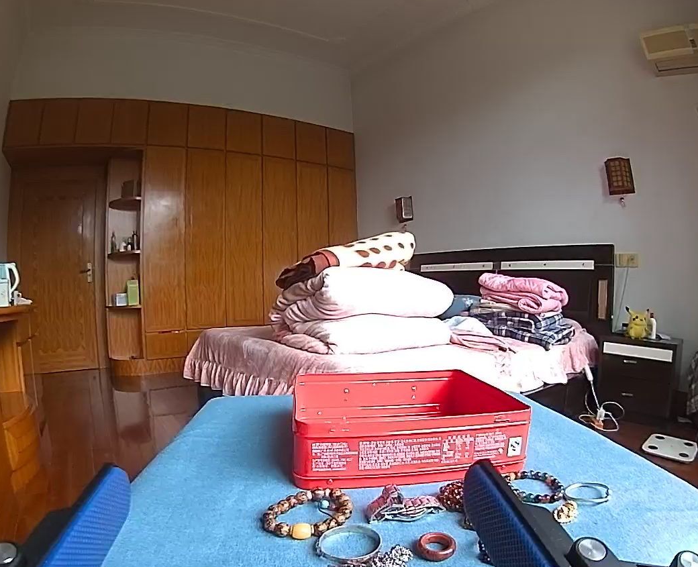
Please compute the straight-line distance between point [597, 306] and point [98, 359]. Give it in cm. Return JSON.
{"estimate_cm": 416}
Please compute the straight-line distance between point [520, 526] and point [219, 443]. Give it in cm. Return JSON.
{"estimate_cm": 46}
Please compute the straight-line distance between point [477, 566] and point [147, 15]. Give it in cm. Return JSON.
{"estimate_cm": 444}
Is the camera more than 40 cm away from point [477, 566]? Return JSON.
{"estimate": false}
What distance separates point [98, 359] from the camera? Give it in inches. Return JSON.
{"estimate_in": 131}
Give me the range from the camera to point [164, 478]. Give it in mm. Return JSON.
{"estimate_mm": 348}
